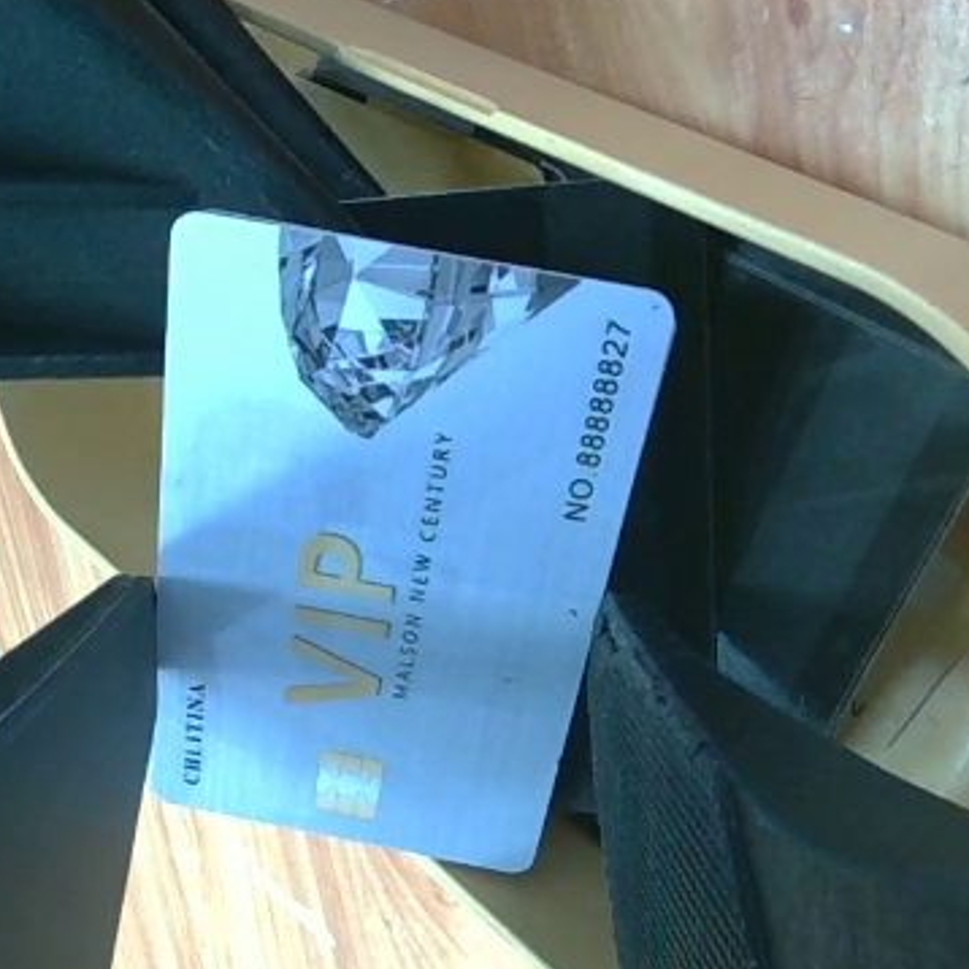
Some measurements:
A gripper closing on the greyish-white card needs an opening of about 5 cm.
